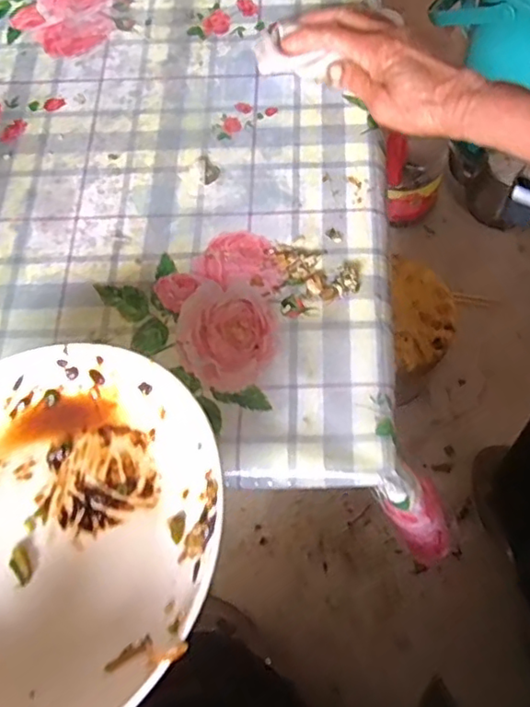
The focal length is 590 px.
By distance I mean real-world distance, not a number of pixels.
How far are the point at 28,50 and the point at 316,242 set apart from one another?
281mm

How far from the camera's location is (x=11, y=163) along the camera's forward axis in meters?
0.43

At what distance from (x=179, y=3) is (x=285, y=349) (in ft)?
0.98

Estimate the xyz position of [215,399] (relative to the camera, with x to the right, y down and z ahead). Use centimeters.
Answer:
(-2.7, 2.5, 36.3)

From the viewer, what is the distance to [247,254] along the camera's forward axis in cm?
38.3

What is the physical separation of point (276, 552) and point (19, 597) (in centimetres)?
47.0

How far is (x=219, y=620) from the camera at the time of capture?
69.9 centimetres

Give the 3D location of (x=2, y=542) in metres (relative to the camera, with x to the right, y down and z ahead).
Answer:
(-0.122, 0.086, 0.318)

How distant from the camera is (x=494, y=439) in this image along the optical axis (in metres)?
0.72

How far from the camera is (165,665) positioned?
254 mm

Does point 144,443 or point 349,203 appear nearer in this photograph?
point 144,443

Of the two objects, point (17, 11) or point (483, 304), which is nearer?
point (17, 11)

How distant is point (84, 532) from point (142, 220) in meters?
0.20

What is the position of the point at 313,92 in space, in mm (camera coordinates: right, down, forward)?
(35, -191, 409)

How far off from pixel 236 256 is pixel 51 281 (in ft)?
0.39

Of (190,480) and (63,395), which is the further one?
(63,395)

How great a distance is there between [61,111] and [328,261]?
23.2cm

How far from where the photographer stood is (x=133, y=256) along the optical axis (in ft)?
1.30

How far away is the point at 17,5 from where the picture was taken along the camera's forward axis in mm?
465

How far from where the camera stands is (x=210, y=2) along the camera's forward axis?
44.2 cm

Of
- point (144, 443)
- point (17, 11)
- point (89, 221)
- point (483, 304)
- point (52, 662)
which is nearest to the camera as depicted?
point (52, 662)

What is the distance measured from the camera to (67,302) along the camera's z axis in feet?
1.29

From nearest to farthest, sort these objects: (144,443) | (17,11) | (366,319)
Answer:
(144,443)
(366,319)
(17,11)
